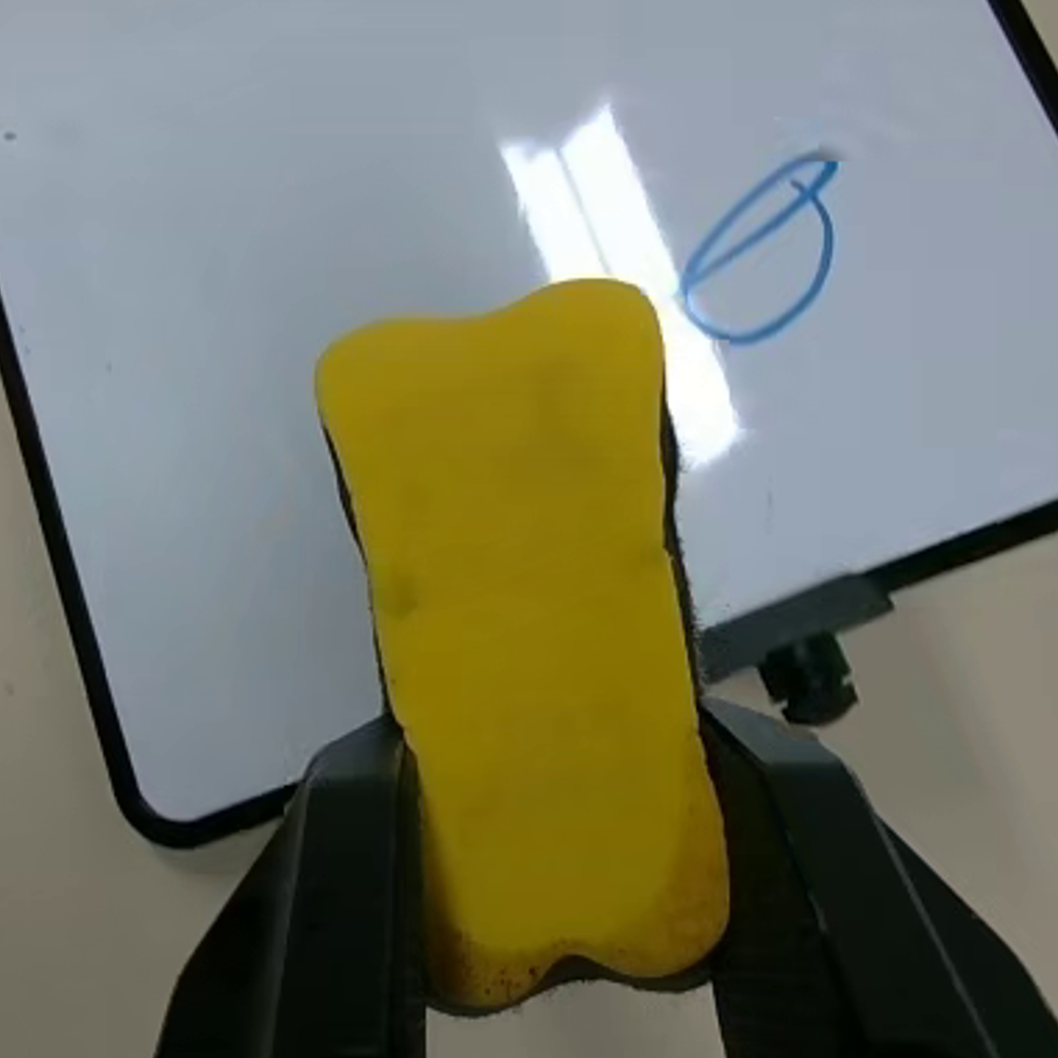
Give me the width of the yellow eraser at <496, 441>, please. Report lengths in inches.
~1.0 in
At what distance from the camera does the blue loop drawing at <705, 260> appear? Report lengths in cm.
~19.7 cm
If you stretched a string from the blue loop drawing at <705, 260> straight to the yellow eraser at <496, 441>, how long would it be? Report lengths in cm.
~11.8 cm
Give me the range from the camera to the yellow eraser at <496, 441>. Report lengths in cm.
~9.9 cm
